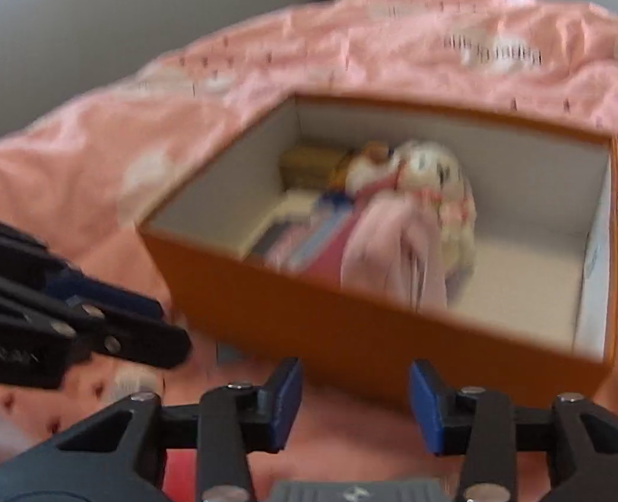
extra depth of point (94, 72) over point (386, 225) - 117.7 centimeters
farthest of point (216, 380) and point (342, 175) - point (342, 175)
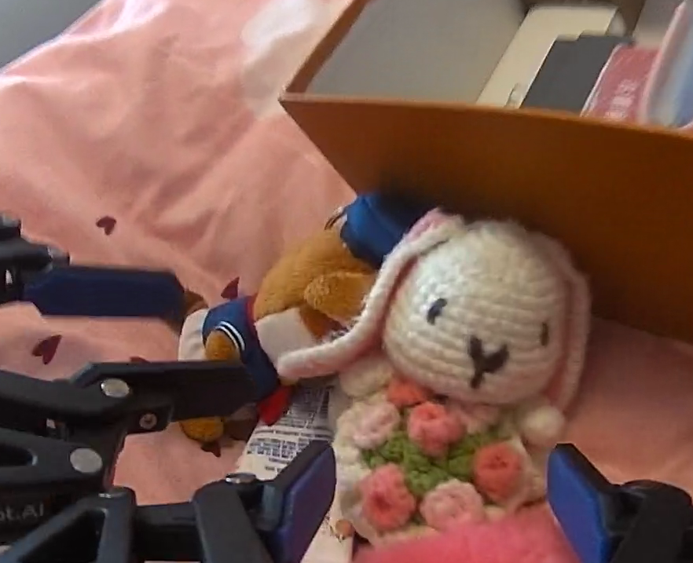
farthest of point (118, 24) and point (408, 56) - point (118, 24)
